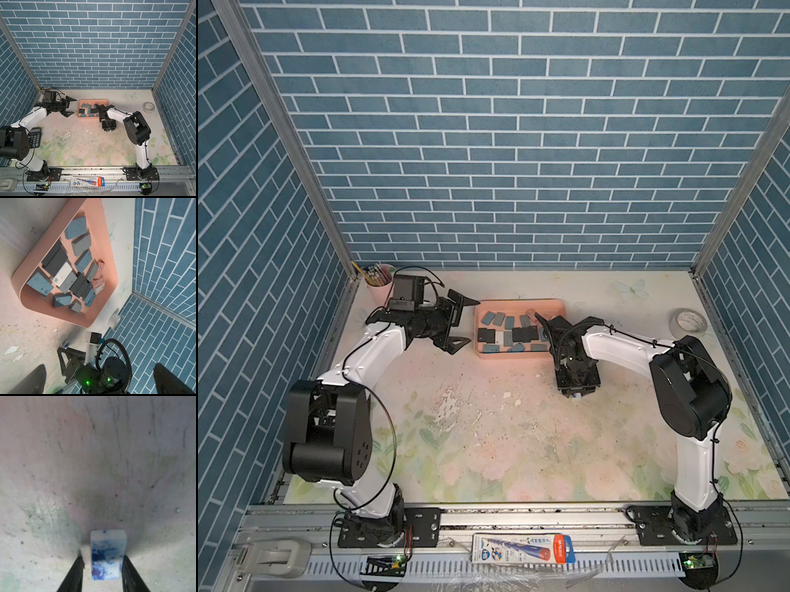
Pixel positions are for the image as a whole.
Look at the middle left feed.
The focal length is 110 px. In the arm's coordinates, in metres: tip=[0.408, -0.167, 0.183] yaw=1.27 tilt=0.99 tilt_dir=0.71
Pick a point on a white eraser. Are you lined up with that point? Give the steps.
White eraser: at (61, 274)
Going straight down, the gripper lands at: (15, 288)
Gap right in the image: about 0.075 m
Gap up in the image: about -0.033 m (as if seen from straight overhead; perspective puts the point's pixel above the landing spot)
Image right, in the arm's axes = (cos(yaw), sin(yaw)) = (cos(1.27), sin(1.27)) = (0.296, 0.955)
Image up, in the arm's axes = (-sin(yaw), cos(yaw)) = (-0.955, 0.296)
Move = gap right * image right + gap up * image up = 0.075 * (0.296, 0.955) + (-0.033) * (-0.955, 0.296) = (0.054, 0.062) m
Goal = tip + move = (0.408, -0.167) + (0.054, 0.062) = (0.462, -0.105) m
Distance to move = sqrt(0.054^2 + 0.062^2) = 0.082 m
Lined up (within 0.02 m)? 0.082 >= 0.02, so no
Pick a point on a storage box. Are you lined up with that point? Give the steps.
Storage box: at (106, 254)
Going straight down, the gripper lands at: (15, 288)
Gap right in the image: about 0.201 m
Gap up in the image: about -0.047 m (as if seen from straight overhead; perspective puts the point's pixel above the landing spot)
Image right, in the arm's axes = (cos(yaw), sin(yaw)) = (cos(1.27), sin(1.27)) = (0.296, 0.955)
Image up, in the arm's axes = (-sin(yaw), cos(yaw)) = (-0.955, 0.296)
Move = gap right * image right + gap up * image up = 0.201 * (0.296, 0.955) + (-0.047) * (-0.955, 0.296) = (0.104, 0.178) m
Goal = tip + move = (0.408, -0.167) + (0.104, 0.178) = (0.512, 0.011) m
Distance to move = sqrt(0.104^2 + 0.178^2) = 0.206 m
Lined up (within 0.02 m)? 0.206 >= 0.02, so no
